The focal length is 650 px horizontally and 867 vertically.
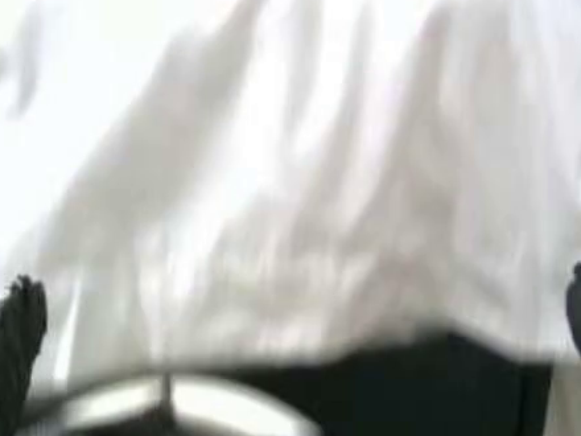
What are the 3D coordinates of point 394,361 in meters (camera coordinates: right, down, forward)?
(0.061, 0.064, 0.380)

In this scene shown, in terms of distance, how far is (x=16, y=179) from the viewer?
292mm

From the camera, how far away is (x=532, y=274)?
0.347 meters

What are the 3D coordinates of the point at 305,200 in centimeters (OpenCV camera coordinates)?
(0.7, -0.6, 31.6)

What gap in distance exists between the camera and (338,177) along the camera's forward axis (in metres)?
0.317

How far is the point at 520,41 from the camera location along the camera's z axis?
323 mm

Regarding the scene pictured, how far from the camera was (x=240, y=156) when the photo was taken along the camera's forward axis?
0.310 meters

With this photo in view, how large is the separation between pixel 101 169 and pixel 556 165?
0.223 m

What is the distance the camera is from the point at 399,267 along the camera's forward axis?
0.338 metres

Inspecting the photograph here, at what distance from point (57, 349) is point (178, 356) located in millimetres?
59

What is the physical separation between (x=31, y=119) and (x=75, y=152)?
23mm

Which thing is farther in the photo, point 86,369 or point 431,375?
point 431,375

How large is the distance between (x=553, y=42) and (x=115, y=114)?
21.2cm

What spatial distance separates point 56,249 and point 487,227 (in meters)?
0.216

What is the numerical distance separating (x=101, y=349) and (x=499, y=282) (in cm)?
20.9

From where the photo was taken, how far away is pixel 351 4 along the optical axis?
12.35 inches

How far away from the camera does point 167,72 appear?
11.78 inches

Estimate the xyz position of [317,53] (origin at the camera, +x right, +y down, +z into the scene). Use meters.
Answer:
(0.012, -0.057, 0.313)

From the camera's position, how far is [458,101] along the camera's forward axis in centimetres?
32.3
